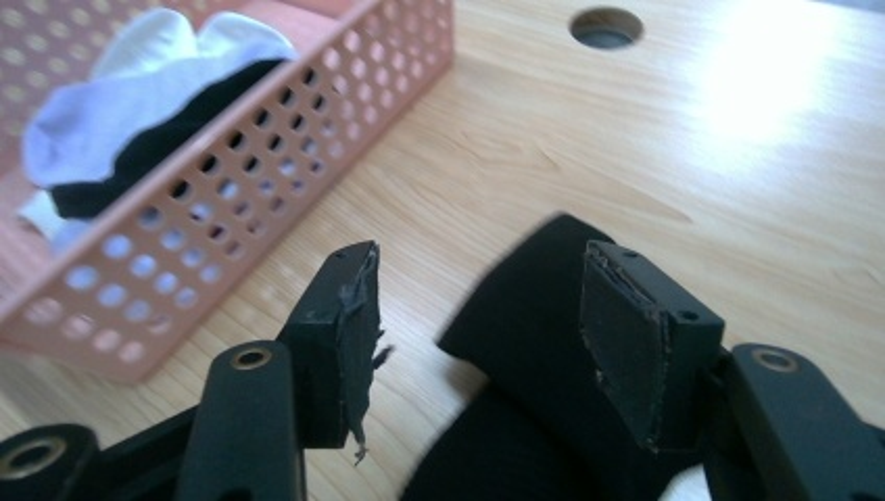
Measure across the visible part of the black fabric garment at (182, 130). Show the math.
True span ≈ 12.9 cm
Edges: (58, 212), (255, 83)
Span in pixels = √((255 - 58)² + (212 - 83)²) = 235 px
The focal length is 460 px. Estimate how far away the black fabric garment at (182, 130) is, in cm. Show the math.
Depth = focal length × true span / span in pixels = 460 × 12.9 / 235 = 25.3 cm
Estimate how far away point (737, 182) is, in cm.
23.7
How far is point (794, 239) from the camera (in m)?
0.217
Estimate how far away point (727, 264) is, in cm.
21.4
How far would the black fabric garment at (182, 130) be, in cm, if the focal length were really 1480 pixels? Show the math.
Depth = focal length × true span / span in pixels = 1480 × 12.9 / 235 = 81.2 cm
